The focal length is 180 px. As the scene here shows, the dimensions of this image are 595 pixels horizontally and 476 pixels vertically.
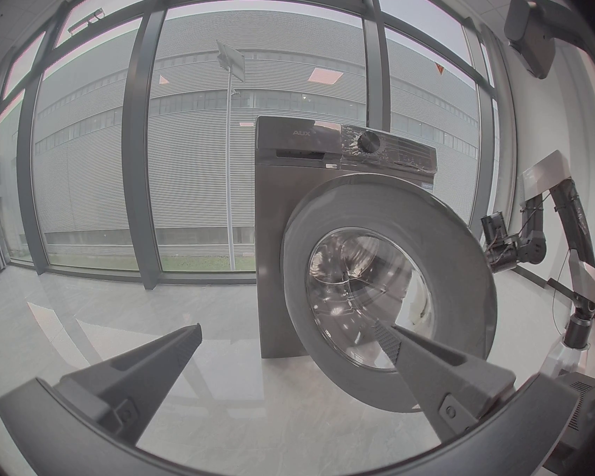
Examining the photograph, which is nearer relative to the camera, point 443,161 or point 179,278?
point 179,278

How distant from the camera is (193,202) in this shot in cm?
99.5

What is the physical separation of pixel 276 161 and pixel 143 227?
1.013 metres

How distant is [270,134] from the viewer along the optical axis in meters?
0.382

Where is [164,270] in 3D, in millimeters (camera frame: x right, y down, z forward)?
(-941, 239, 1087)

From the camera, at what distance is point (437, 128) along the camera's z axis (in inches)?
44.62

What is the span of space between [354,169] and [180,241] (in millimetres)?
1114

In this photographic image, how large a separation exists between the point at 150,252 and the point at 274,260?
3.266 ft

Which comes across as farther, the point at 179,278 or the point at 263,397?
the point at 179,278

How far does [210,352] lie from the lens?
2.082ft

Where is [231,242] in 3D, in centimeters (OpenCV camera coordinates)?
(-42.5, 2.8, 112.3)

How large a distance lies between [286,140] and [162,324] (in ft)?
3.206

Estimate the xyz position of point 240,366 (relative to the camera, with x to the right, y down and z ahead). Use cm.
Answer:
(-21.3, 50.2, 59.9)

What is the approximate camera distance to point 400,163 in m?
0.465

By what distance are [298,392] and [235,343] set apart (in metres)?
0.339

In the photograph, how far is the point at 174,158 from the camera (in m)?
0.886

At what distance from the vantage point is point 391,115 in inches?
40.60

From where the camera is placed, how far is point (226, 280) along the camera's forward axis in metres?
1.123

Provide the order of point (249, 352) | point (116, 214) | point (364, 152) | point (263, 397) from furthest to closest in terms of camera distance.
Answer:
point (116, 214) > point (249, 352) > point (263, 397) > point (364, 152)

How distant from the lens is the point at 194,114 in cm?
82.9

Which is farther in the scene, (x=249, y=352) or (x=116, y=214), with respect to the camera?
(x=116, y=214)

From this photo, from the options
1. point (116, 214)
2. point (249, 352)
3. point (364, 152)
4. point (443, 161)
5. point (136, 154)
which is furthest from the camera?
point (443, 161)

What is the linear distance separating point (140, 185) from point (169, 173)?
191 millimetres
